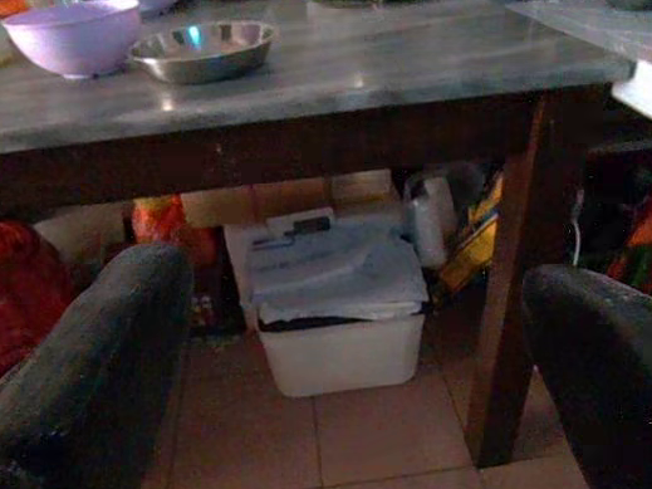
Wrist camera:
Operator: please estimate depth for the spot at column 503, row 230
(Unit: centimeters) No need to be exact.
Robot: Somewhere near 64 cm.
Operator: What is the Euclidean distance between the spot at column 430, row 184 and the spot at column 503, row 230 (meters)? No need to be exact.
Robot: The distance is about 0.50 m.
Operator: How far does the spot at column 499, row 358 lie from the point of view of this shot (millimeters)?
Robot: Somewhere near 733 mm.
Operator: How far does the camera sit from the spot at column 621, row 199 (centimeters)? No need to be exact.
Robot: I'd say 101 cm.
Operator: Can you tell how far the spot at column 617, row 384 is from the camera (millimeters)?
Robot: 74 mm, roughly.
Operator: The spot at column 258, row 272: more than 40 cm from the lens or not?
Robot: yes
